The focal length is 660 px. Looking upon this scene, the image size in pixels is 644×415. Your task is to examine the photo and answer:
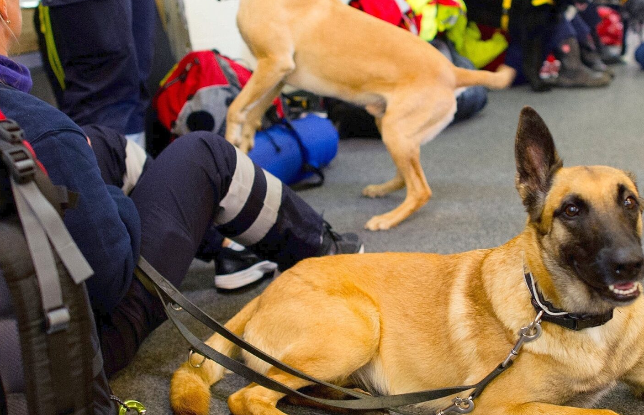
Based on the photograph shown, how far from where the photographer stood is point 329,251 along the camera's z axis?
2.39 m

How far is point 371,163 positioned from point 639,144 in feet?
5.65

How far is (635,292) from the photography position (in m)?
1.34

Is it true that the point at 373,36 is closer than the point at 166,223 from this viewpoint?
No

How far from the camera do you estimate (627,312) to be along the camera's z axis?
1.48m

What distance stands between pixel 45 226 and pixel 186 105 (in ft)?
8.98

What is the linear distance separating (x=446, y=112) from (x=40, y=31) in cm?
213

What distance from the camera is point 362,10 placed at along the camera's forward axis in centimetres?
464

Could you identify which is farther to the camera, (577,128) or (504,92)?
(504,92)

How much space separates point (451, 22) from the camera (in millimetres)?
5372

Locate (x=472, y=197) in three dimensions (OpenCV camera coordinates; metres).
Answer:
(0.79, -0.05, 3.38)

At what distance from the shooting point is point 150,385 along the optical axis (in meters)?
1.99

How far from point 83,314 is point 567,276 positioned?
1012mm

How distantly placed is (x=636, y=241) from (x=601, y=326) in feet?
0.75

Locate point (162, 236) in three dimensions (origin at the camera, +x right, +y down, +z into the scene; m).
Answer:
(-0.42, 0.08, 1.83)

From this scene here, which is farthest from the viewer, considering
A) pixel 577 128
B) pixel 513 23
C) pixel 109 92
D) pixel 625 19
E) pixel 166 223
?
pixel 625 19

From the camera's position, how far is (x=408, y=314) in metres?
1.71

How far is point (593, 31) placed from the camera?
6894 millimetres

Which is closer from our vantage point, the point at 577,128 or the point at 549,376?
the point at 549,376

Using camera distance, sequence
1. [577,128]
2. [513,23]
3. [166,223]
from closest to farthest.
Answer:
[166,223] → [577,128] → [513,23]

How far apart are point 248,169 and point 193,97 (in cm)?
166

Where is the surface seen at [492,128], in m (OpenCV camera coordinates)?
(1.30, -0.60, 4.87)

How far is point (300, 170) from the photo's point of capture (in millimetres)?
3789
